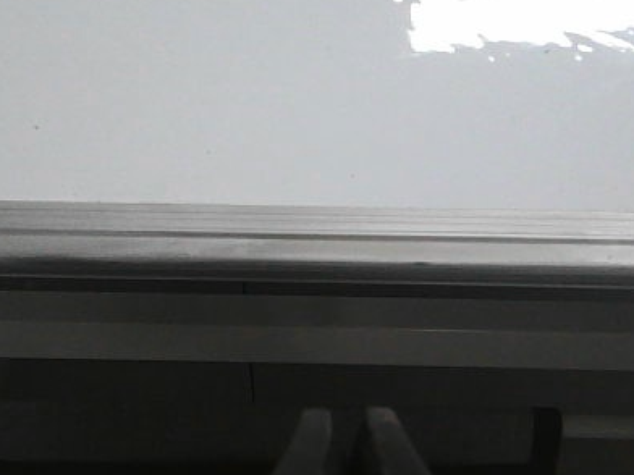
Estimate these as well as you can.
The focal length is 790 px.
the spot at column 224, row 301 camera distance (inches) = 9.7
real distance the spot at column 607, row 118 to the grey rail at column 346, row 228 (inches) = 3.4
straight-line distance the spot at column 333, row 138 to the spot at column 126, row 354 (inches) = 4.0
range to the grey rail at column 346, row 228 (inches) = 9.3
